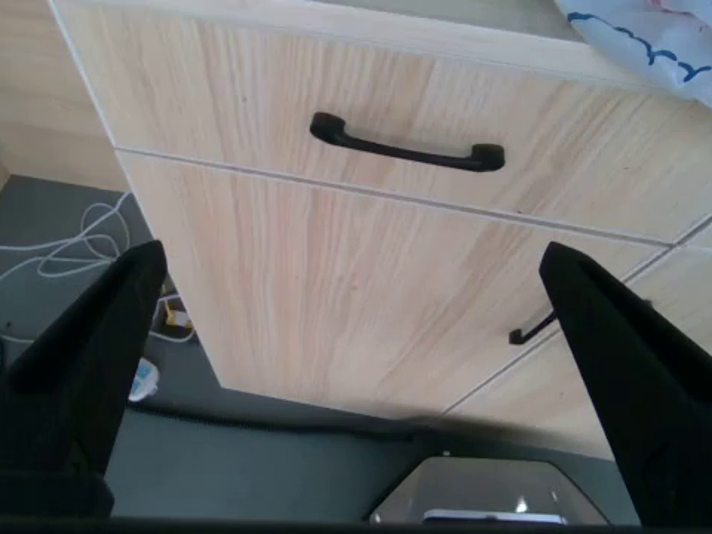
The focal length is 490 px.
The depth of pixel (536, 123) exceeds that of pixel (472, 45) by 4.4 centimeters.
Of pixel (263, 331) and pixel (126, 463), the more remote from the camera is pixel (126, 463).
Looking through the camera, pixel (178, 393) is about 100.7 centimeters away.
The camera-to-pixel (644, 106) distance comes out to 30.0 centimeters.
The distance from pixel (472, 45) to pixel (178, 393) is 93.3 centimeters.
